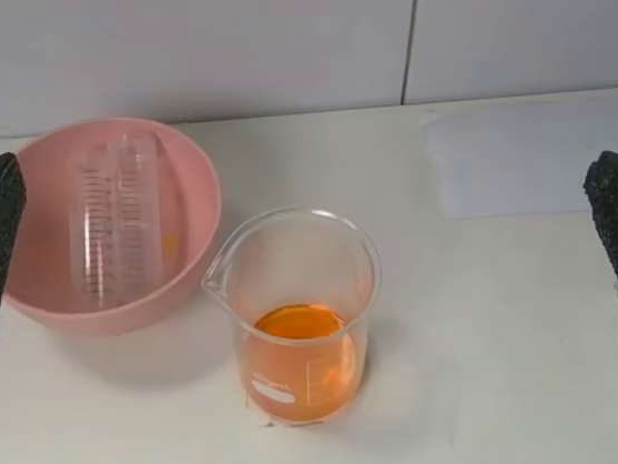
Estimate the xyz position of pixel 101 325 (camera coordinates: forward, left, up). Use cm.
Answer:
(38.7, 11.4, -5.1)

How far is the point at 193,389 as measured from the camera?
430 millimetres

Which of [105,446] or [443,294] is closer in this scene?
[105,446]

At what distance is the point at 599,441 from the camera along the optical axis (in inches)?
16.24

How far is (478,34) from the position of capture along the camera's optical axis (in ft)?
1.705

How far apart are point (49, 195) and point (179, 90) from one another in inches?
5.10

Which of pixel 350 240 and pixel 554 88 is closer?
pixel 350 240

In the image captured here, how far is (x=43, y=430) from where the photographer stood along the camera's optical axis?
1.362ft

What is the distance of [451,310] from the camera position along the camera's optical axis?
46.0 centimetres

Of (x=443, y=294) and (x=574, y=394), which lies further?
(x=443, y=294)

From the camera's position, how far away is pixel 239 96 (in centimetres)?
54.1

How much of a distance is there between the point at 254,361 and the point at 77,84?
0.271 m

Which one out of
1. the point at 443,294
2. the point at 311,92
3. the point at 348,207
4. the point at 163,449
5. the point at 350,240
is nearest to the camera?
the point at 350,240

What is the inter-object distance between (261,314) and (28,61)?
24.7 centimetres

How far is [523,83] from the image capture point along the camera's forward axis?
1.851 ft

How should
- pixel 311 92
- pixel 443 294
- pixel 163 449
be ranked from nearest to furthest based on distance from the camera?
pixel 163 449
pixel 443 294
pixel 311 92

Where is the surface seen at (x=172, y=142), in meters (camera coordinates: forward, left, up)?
(0.455, 0.088, 0.058)

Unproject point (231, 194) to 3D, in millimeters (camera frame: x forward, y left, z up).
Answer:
(515, 57, 27)

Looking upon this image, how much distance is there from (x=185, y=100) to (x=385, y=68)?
6.00 inches

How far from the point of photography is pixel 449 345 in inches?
17.54

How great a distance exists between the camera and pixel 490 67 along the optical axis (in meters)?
0.547

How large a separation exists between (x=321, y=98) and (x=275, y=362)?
0.264 metres

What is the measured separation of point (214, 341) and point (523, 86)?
312 mm
